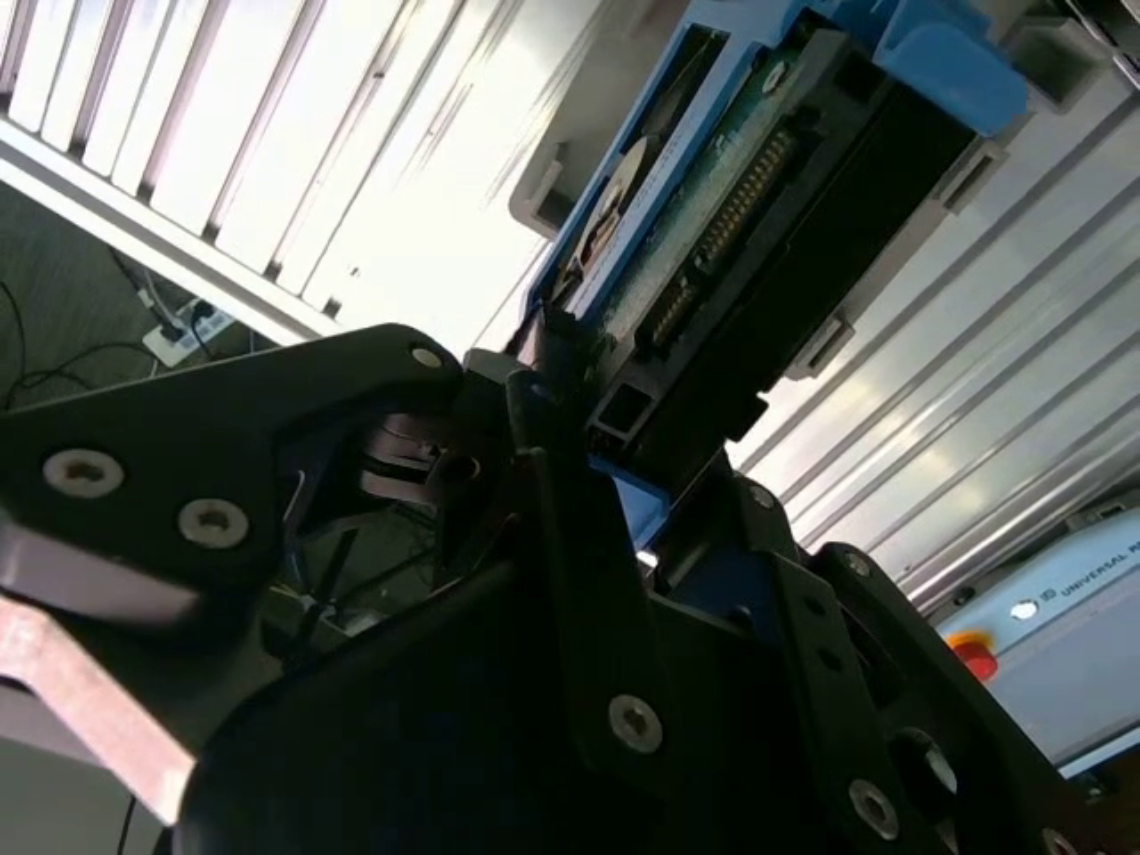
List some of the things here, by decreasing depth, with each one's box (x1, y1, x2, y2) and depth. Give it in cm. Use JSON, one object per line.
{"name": "white power strip", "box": [142, 299, 233, 369], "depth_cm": 135.3}
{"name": "red emergency stop button", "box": [948, 632, 999, 682], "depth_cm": 48.8}

